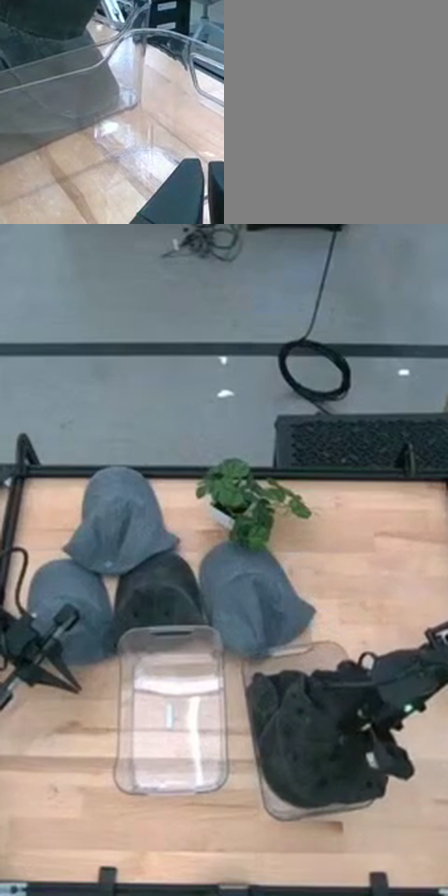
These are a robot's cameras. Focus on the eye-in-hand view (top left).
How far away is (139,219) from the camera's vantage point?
74 mm

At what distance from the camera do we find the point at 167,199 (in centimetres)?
8.1

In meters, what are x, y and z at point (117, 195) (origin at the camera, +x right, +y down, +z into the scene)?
(0.005, 0.067, 0.351)

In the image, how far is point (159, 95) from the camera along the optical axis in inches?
19.37

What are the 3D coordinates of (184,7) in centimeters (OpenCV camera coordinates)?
(15.8, -22.6, 90.7)

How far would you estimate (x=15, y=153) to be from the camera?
0.401 metres

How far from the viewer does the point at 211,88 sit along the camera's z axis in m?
0.501

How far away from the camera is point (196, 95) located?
1.601ft

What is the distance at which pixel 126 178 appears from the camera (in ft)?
1.208

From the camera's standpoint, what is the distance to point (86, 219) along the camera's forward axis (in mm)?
331

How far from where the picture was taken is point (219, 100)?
0.475 meters
